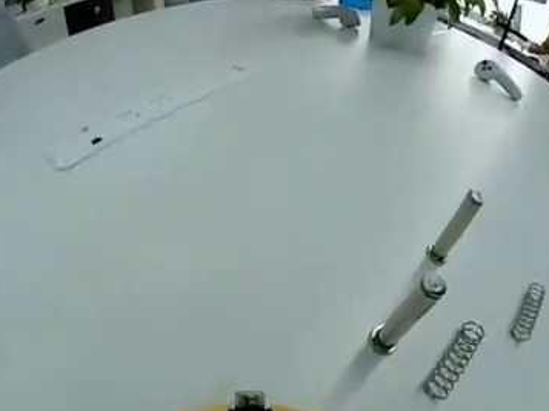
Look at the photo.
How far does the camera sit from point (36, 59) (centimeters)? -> 52.9 centimeters.
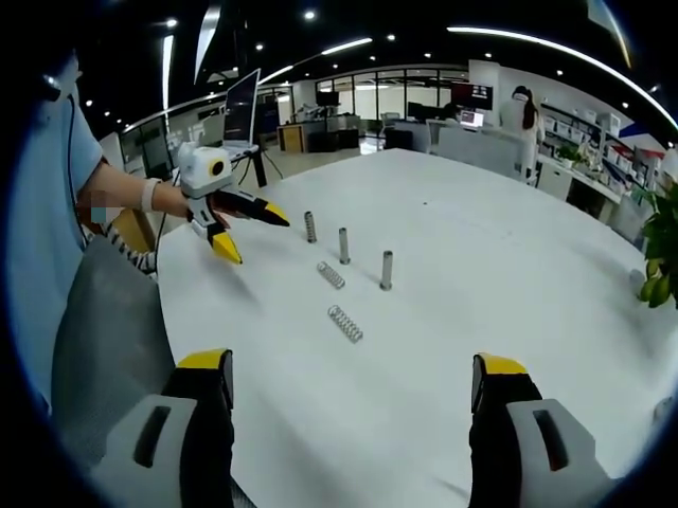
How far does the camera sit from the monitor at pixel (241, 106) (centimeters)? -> 52.6 centimeters.
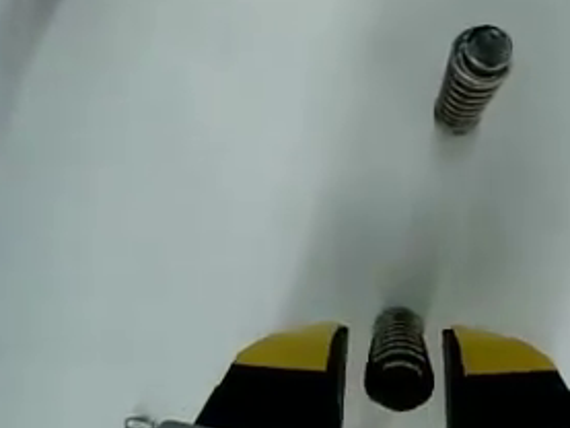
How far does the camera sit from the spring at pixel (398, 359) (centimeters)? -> 10.3 centimeters.
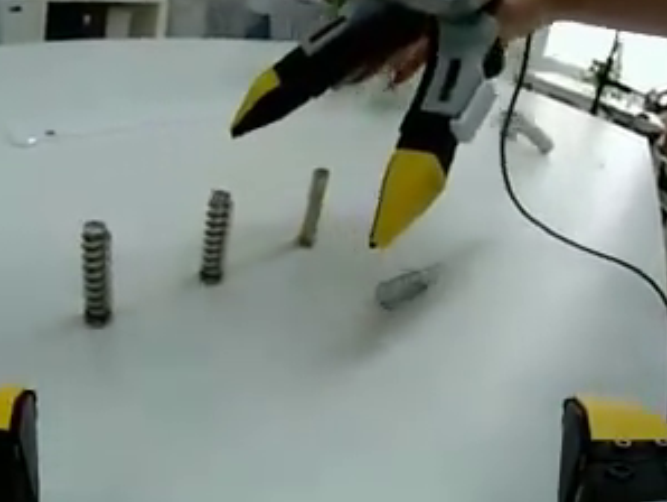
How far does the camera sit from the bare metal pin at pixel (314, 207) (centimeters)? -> 33.9 centimeters.
